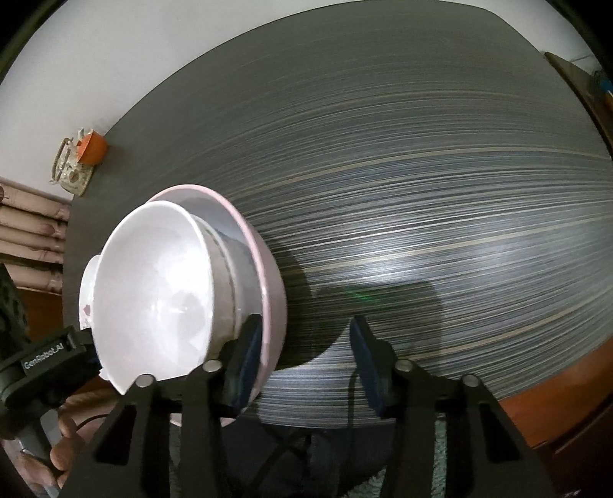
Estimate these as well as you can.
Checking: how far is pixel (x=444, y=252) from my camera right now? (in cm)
14.3 centimeters
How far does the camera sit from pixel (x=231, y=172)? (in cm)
20.6 centimeters
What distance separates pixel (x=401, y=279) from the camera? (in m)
0.149 meters
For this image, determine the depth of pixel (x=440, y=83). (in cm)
15.7 centimeters
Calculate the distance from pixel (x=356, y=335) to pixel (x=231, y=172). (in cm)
18.4 centimeters
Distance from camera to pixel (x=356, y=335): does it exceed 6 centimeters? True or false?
true
